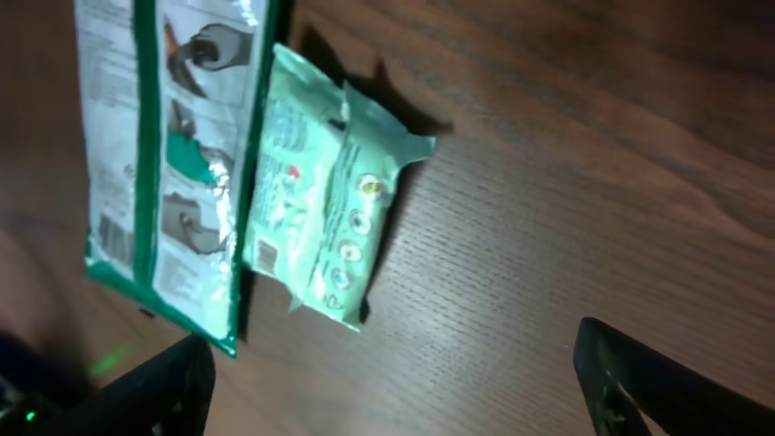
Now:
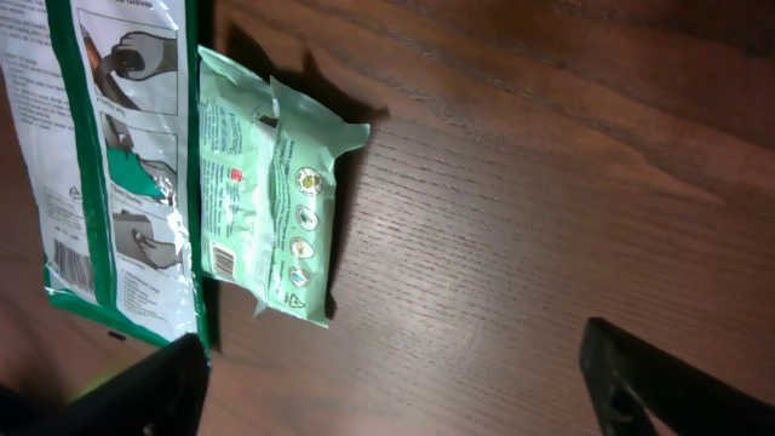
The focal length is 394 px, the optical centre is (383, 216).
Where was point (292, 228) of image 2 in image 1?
[343, 230]
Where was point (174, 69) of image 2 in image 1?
[246, 63]
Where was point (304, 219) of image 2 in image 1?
[357, 224]
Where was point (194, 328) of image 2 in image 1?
[223, 317]
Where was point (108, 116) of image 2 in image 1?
[174, 101]
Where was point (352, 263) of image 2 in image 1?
[394, 271]
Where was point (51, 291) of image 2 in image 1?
[90, 262]
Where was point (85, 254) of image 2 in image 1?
[129, 231]
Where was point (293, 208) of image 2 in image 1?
[348, 212]
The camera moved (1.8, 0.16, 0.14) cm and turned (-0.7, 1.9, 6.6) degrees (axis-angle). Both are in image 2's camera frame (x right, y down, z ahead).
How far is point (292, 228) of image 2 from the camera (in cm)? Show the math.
Same point in image 1: (343, 230)
Lens distortion: small
With the camera's turn undone = (343, 230) rotated by (0.7, -1.9, -6.6) degrees = (331, 231)
Disparity in x = 331 − 292 = 39 px
Pixels from centre = 331 − 383 = -52 px
Depth = (focal length × move right − pixels from centre × move ahead) ÷ disparity = (394 × 1.8 − (-52) × 0.14) ÷ 39 = (709.2 − (-7.28)) ÷ 39 = 716.48 ÷ 39 = 18.4 cm
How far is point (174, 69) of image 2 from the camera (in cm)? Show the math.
Same point in image 1: (246, 63)
Lens distortion: small
With the camera's turn undone = (246, 63) rotated by (0.7, -1.9, -6.6) degrees = (213, 73)
Disparity in x = 213 − 174 = 39 px
Pixels from centre = 213 − 383 = -170 px
Depth = (focal length × move right − pixels from centre × move ahead) ÷ disparity = (394 × 1.8 − (-170) × 0.14) ÷ 39 = (709.2 − (-23.8)) ÷ 39 = 733 ÷ 39 = 18.8 cm
